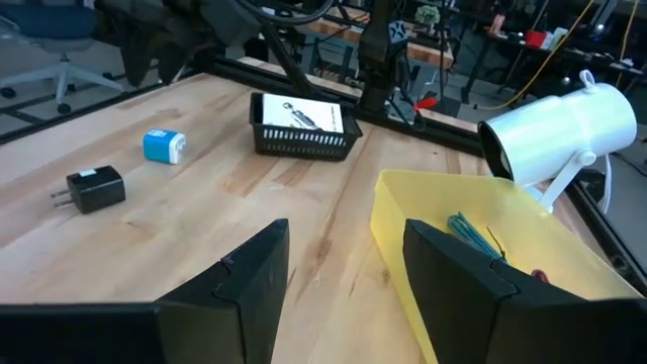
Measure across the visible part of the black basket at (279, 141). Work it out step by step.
Actual span ≈ 14.5 cm
Edge pixels: (250, 121), (355, 139)
Span in pixels = √((355 - 250)² + (139 - 121)²) = 107 px
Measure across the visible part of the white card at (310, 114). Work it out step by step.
Actual span ≈ 11.3 cm
Edge pixels: (263, 108), (340, 119)
Span in pixels = √((340 - 263)² + (119 - 108)²) = 78 px
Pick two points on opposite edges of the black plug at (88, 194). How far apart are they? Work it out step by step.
Actual span ≈ 3.9 cm
Edge pixels: (82, 171), (93, 211)
Span in pixels = √((93 - 82)² + (211 - 171)²) = 41 px
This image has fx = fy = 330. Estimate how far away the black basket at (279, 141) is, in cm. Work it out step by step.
Distance = focal length · actual span / span in pixels = 330 · 14.5 / 107 = 44.7 cm
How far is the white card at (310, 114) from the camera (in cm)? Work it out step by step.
Distance = focal length · actual span / span in pixels = 330 · 11.3 / 78 = 47.8 cm
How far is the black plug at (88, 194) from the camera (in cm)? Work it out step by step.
Distance = focal length · actual span / span in pixels = 330 · 3.9 / 41 = 31.4 cm
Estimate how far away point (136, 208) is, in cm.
33.0
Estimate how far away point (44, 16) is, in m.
2.023
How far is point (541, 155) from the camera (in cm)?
40.9
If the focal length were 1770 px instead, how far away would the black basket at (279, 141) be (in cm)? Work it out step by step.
Distance = focal length · actual span / span in pixels = 1770 · 14.5 / 107 = 239.9 cm
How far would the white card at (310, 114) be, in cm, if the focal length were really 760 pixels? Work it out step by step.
Distance = focal length · actual span / span in pixels = 760 · 11.3 / 78 = 110.1 cm
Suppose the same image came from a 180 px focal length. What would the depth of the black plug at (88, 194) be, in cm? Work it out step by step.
Distance = focal length · actual span / span in pixels = 180 · 3.9 / 41 = 17.1 cm
